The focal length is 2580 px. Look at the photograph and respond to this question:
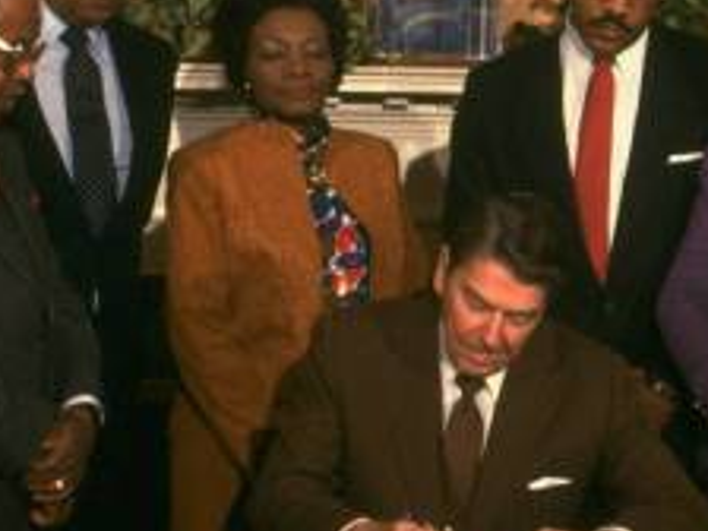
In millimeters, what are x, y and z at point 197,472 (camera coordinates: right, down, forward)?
(-275, 364, 4561)

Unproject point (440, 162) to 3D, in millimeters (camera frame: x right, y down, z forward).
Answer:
(184, -217, 5452)

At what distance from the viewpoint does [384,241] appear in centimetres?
459

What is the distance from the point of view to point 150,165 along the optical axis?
15.3 feet

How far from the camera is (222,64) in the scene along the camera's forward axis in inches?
200

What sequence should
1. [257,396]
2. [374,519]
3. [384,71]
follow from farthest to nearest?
[384,71] → [257,396] → [374,519]

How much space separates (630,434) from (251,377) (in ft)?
3.00

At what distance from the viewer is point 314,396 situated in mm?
3765

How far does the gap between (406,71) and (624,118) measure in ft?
2.49

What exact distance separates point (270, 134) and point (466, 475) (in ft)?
3.30

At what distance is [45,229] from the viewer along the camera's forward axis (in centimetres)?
445

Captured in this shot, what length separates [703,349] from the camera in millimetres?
4160

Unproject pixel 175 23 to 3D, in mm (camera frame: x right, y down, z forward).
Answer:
(-357, -485, 5230)

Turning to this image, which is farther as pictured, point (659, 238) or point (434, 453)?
point (659, 238)

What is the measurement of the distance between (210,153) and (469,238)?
950mm

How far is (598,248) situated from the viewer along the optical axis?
4.59 m

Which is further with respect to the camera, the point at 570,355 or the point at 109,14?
the point at 109,14

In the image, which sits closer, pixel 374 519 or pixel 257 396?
pixel 374 519

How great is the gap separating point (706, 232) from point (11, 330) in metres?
1.16

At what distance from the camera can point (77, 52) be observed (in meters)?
4.60

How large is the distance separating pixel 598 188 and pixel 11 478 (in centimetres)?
128

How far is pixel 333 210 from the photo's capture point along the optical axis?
4.54 m

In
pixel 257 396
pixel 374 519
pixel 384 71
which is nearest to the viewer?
pixel 374 519
